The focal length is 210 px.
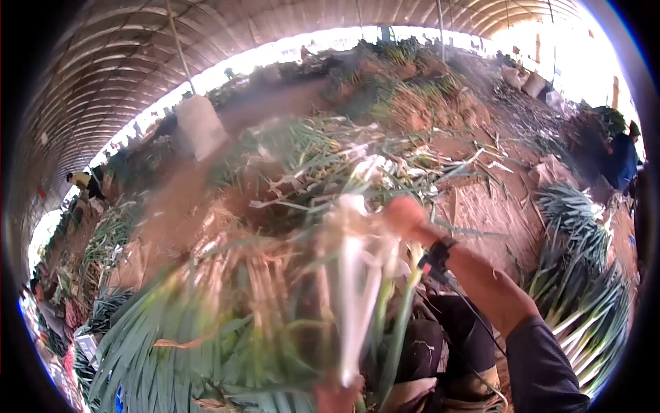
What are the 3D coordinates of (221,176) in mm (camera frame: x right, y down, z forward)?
(-1005, -351, 1751)

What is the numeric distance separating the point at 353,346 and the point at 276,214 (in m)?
1.078

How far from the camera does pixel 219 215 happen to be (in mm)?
722

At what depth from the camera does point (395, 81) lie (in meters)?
1.727

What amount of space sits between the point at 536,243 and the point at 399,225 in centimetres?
103.8

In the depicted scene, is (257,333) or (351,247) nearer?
(351,247)

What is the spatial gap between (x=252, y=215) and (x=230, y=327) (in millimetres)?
947

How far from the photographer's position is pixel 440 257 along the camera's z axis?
310 mm

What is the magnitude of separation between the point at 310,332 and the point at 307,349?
0.051 m

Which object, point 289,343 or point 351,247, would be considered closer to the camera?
point 351,247

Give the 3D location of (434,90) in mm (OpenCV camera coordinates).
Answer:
(1063, -1272, 1699)

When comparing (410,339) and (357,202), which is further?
(357,202)

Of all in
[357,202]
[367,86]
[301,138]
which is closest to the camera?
[357,202]

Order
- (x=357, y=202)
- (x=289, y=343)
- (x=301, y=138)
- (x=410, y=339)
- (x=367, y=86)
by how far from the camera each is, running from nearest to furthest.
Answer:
(x=410, y=339)
(x=289, y=343)
(x=357, y=202)
(x=301, y=138)
(x=367, y=86)

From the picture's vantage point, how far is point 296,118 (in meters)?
1.823

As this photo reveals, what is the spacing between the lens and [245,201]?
1.491 metres

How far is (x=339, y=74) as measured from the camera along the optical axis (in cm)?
230.0

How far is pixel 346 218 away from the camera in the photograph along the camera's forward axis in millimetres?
772

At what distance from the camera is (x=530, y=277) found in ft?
2.064

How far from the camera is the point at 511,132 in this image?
1.326 m

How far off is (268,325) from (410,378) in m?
0.402

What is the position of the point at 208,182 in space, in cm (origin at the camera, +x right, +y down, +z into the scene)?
(-119.6, -31.9, 181.5)

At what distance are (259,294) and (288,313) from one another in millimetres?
109
